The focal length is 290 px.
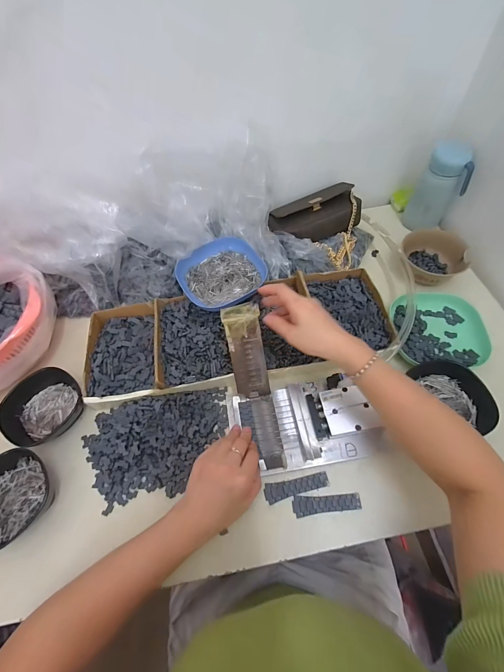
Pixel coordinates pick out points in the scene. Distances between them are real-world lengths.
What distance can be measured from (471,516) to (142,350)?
46.4cm

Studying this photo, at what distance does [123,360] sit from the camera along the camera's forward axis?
47.5cm

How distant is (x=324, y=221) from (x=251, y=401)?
1.161 feet

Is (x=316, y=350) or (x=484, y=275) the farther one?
(x=484, y=275)

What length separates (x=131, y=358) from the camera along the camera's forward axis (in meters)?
0.48

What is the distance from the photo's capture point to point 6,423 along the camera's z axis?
1.369 feet

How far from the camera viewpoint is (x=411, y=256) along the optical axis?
1.851 ft

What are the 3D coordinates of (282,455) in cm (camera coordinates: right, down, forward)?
(4.2, 16.2, 39.4)

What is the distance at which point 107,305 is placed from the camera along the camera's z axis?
54.1 cm

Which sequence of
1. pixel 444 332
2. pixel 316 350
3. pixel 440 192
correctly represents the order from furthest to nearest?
pixel 440 192 > pixel 444 332 > pixel 316 350

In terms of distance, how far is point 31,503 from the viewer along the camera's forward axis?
1.222 ft

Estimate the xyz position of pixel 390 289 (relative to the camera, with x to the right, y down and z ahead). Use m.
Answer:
(0.254, -0.086, 0.535)

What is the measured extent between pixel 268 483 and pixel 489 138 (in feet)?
2.26

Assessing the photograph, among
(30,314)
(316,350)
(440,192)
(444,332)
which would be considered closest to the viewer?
(316,350)

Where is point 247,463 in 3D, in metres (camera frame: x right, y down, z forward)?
(-0.005, 0.150, 0.346)

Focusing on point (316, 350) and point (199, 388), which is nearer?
point (316, 350)

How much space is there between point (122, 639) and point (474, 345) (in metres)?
0.97

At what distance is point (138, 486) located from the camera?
15.68 inches

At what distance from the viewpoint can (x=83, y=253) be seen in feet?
1.45

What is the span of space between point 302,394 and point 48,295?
1.427 ft

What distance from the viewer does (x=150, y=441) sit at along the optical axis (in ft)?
1.34

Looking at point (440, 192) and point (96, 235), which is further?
point (440, 192)

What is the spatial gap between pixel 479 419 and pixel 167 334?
1.510ft
